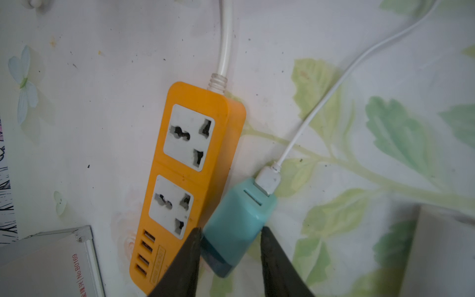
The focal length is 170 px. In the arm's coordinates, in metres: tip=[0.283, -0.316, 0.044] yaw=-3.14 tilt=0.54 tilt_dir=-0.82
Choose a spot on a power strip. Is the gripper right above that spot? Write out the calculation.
Power strip: at (195, 164)
Going straight down, the gripper lands at: (232, 237)
Error right in the image ≈ -0.030 m
Error up in the image ≈ 0.036 m
Image right, in the arm's axes = (cos(yaw), sin(yaw)) = (cos(-3.14), sin(-3.14)) = (-1.000, -0.002)
Image up, in the arm's axes = (-sin(yaw), cos(yaw)) = (0.002, -1.000)
Move = error right × image right + error up × image up = -0.030 × (-1.000, -0.002) + 0.036 × (0.002, -1.000) = (0.030, -0.036) m
Target = tip + move = (0.283, -0.316) + (0.030, -0.036) = (0.313, -0.352) m
Distance to move = √(0.030² + (-0.036)²) = 0.047 m
Lined up (within 0.02 m)? 0.047 ≥ 0.02, so no
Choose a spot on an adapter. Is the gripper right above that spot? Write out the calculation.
Adapter: at (238, 221)
Going straight down, the gripper lands at: (232, 237)
Error right in the image ≈ 0.004 m
Error up in the image ≈ 0.011 m
Image right, in the arm's axes = (cos(yaw), sin(yaw)) = (cos(-3.14), sin(-3.14)) = (-1.000, -0.002)
Image up, in the arm's axes = (-sin(yaw), cos(yaw)) = (0.002, -1.000)
Move = error right × image right + error up × image up = 0.004 × (-1.000, -0.002) + 0.011 × (0.002, -1.000) = (-0.004, -0.011) m
Target = tip + move = (0.283, -0.316) + (-0.004, -0.011) = (0.279, -0.327) m
Distance to move = √((-0.004)² + (-0.011)²) = 0.012 m
Lined up (within 0.02 m)? 0.012 < 0.02, so yes
